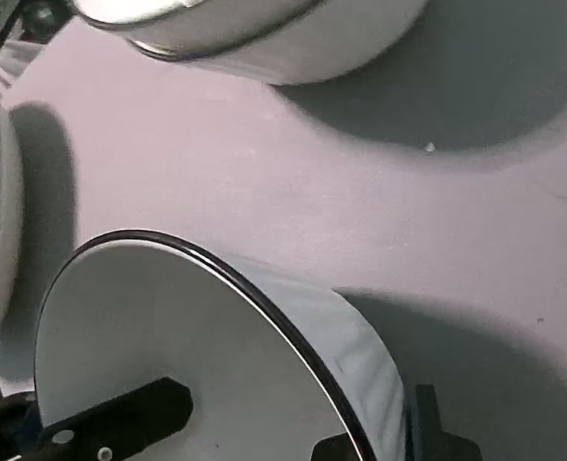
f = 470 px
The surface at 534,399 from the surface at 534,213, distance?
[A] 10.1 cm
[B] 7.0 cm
[B] 7.0 cm
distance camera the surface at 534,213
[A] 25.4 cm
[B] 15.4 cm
[B] 15.4 cm
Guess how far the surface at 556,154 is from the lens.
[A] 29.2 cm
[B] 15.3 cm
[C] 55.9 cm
[B] 15.3 cm
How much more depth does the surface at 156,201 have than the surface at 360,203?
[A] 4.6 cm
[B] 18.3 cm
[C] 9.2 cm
[A] 4.6 cm
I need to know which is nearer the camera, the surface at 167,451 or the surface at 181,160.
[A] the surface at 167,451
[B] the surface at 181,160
[A] the surface at 167,451
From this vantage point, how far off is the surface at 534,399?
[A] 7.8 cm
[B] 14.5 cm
[B] 14.5 cm
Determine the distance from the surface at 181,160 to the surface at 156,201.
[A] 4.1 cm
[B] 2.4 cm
[B] 2.4 cm
